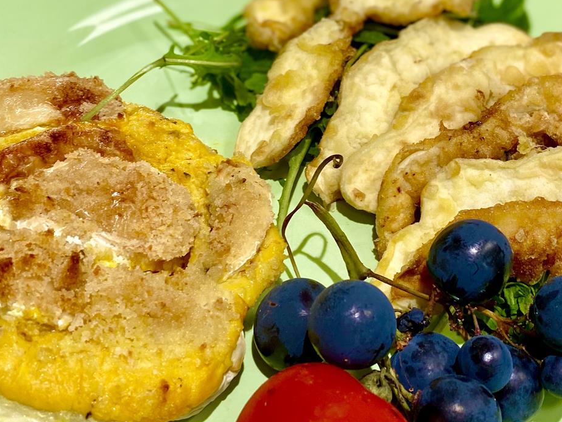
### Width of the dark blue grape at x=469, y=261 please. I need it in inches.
0.7

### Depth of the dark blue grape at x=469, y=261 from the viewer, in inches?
11.5

